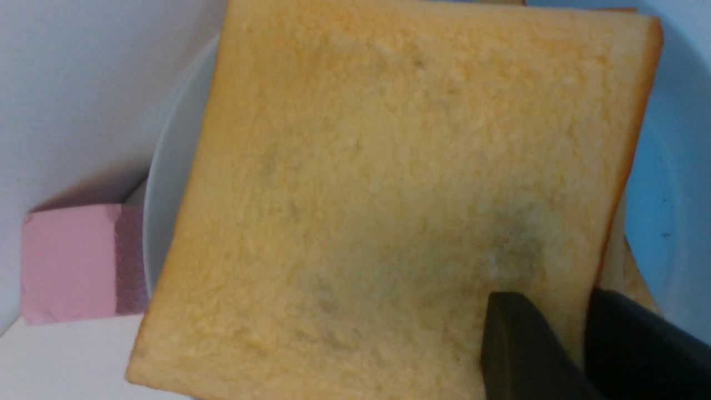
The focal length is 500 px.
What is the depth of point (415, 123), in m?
0.116
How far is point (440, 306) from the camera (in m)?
0.108
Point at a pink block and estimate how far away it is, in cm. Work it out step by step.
Location: (82, 279)
Endpoints: (78, 207), (85, 319)
Size in pixels = sqrt((85 - 78)^2 + (319 - 207)^2) = 112 px
True size: about 3.5 cm
Depth = focal length * true size / size in pixels = 500 * 3.5 / 112 = 15.6 cm
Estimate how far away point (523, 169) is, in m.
0.111
